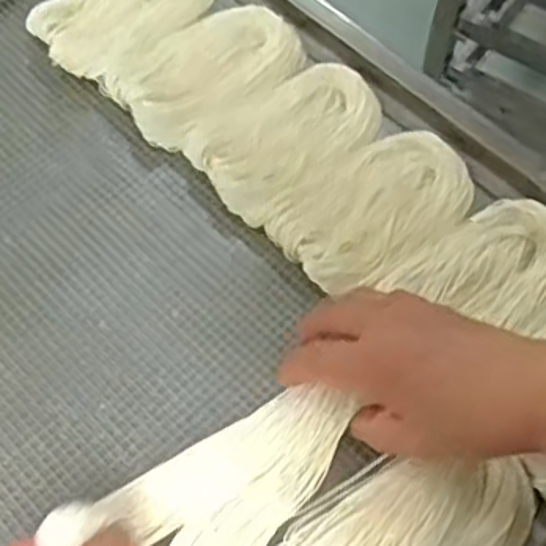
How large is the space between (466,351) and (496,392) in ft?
0.082

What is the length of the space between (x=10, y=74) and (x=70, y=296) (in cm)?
19.3

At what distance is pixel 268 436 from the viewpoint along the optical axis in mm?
506

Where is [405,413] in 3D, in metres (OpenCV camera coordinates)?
(0.066, 0.070, 0.447)

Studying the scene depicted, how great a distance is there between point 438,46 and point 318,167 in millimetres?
660

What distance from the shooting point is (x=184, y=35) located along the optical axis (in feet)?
2.133

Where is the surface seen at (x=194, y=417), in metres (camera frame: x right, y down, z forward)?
(-0.047, 0.086, 0.525)

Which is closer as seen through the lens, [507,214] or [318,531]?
[318,531]

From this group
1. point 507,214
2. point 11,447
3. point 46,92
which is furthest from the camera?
point 46,92

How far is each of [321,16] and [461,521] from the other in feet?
1.241

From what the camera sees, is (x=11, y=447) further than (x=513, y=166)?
No

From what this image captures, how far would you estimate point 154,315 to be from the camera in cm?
56.3

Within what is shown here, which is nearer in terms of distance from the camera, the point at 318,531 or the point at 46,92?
the point at 318,531

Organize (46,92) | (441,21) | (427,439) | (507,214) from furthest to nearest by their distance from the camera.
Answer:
(441,21) → (46,92) → (507,214) → (427,439)

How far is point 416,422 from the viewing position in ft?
1.461

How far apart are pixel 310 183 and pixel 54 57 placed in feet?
0.693

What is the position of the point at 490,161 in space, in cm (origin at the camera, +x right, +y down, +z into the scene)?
(14.8, -7.6, 61.1)

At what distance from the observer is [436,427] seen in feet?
1.449

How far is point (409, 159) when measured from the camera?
60.3 centimetres

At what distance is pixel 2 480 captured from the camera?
502mm

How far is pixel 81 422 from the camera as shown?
1.714ft

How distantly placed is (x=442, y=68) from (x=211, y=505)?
88.1 cm

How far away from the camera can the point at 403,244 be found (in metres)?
0.569
